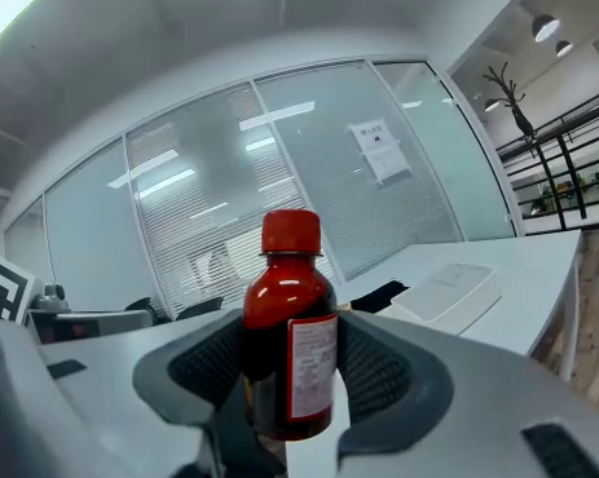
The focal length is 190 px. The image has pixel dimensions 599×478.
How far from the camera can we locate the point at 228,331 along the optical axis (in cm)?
9.5

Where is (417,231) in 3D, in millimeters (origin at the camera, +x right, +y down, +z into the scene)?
(831, -33, 1272)

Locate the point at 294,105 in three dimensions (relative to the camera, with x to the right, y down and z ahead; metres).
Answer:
(-0.034, -0.959, 1.208)

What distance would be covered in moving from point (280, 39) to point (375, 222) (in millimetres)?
1796

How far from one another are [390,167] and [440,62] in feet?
5.626

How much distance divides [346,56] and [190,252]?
6.617ft

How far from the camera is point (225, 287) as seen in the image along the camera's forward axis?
112.0 centimetres

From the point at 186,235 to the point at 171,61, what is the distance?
1.569 m

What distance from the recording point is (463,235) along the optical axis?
1.321 m

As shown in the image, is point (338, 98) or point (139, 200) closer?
point (139, 200)

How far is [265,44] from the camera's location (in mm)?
1192

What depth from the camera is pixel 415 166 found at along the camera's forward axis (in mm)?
1296

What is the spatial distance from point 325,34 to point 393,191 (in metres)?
1.658

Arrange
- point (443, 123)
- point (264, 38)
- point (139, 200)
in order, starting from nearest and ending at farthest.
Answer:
1. point (139, 200)
2. point (264, 38)
3. point (443, 123)

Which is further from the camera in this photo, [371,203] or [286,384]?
[371,203]

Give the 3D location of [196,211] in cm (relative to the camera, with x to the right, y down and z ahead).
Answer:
(-63.7, -16.0, 110.9)

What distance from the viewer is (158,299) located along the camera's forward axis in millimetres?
1054

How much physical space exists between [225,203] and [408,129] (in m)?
1.492

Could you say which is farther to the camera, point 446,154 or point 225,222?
point 446,154

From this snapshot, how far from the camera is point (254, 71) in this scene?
1.171 m

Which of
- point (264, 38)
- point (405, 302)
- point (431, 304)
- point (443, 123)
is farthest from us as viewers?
point (443, 123)

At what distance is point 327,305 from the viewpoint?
101 millimetres

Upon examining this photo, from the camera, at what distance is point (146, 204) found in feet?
3.499
